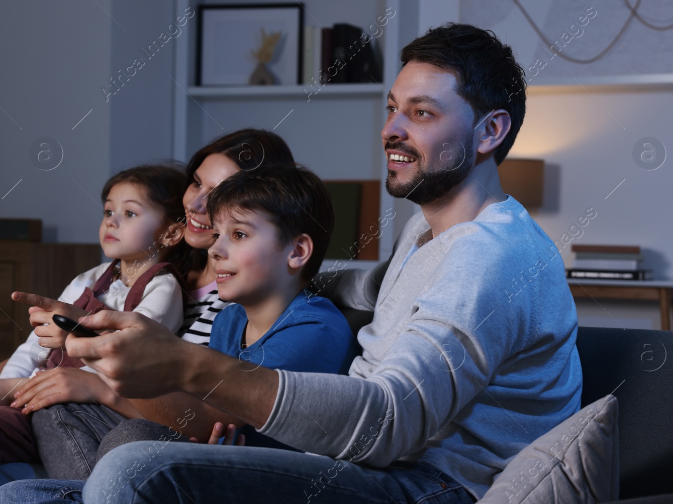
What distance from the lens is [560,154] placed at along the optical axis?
11.9 feet

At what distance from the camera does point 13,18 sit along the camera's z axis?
303 cm

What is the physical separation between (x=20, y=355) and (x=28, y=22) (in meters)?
1.83

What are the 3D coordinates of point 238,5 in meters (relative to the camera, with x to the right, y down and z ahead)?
(-0.48, -1.21, 3.62)

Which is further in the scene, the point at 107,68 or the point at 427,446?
the point at 107,68

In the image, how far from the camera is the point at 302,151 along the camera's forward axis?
3.72m

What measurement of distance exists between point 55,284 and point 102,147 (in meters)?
0.60

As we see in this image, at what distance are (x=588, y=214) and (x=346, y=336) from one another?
251 centimetres

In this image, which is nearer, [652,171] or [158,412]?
[158,412]

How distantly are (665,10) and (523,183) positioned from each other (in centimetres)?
103

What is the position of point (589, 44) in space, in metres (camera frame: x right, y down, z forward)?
(1.20, -0.98, 3.46)

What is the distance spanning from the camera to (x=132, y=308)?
1632 millimetres

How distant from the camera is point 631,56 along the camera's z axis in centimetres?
342

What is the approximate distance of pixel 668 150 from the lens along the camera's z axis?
136 inches

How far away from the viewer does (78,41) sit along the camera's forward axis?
9.80ft

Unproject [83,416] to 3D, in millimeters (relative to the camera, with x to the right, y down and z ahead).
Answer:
(-469, 306, 1371)

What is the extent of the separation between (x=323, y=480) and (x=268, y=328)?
567 millimetres

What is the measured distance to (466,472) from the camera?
1048 mm

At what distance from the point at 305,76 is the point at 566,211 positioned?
4.73 ft

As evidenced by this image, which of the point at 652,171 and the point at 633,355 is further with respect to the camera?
the point at 652,171

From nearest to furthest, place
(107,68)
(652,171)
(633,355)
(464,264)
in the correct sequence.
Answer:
(464,264), (633,355), (107,68), (652,171)

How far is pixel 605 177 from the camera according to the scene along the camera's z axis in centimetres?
356

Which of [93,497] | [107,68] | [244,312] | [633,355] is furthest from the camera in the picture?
[107,68]
